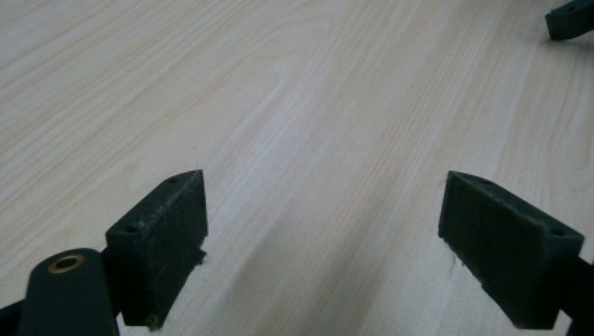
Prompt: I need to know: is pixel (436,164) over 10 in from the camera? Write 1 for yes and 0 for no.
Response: 0

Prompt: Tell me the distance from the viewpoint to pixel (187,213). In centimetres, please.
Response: Estimated at 8.2 cm.

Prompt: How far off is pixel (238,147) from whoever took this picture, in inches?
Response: Maybe 6.2 in.

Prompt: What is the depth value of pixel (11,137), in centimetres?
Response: Close to 15.6 cm.

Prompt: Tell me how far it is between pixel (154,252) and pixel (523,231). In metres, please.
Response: About 0.082 m.

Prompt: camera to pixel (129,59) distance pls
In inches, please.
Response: Its depth is about 7.3 in.

